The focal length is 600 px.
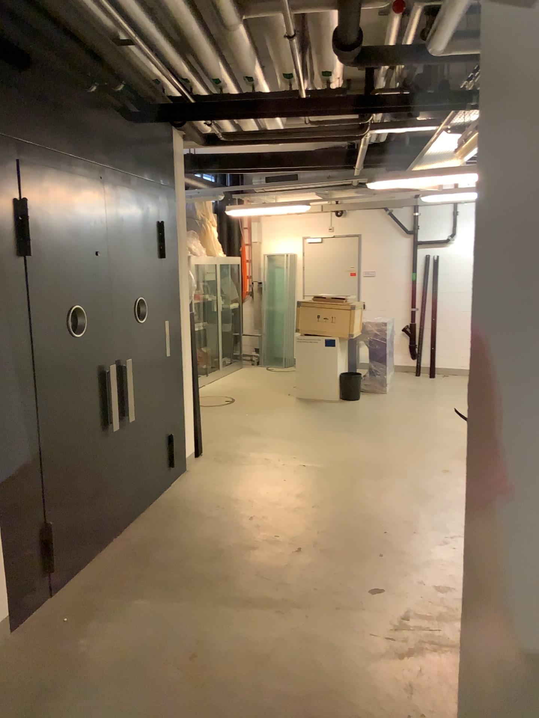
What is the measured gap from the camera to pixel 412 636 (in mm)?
2967

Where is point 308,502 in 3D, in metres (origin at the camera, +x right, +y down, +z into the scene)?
(0.32, 1.18, 4.68)

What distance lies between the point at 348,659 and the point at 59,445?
1946 millimetres

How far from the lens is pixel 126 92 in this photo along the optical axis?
2248 mm

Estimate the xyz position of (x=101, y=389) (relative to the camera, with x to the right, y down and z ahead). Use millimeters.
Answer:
(-1099, 255, 3928)

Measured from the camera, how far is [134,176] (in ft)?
7.59

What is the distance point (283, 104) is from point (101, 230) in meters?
1.40

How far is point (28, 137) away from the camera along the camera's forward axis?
90.4 inches

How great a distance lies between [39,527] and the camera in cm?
329

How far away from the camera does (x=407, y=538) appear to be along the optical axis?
399 centimetres

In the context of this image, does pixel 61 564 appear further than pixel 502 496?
Yes

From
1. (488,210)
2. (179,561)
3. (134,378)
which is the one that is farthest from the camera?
(134,378)

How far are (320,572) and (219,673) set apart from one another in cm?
102

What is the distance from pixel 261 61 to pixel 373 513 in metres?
3.14

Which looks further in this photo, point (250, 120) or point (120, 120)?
point (250, 120)

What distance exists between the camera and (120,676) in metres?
2.76

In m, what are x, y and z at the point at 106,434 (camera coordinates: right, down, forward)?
(-1.09, 0.56, 4.02)

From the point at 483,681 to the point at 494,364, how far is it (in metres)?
0.45

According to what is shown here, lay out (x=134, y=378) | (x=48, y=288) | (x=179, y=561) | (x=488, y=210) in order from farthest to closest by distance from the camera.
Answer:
(x=134, y=378) → (x=179, y=561) → (x=48, y=288) → (x=488, y=210)

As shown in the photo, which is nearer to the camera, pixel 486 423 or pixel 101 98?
pixel 486 423

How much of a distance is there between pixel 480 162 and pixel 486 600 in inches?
24.0

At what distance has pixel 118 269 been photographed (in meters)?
4.15

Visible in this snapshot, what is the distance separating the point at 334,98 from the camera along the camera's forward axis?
348 cm
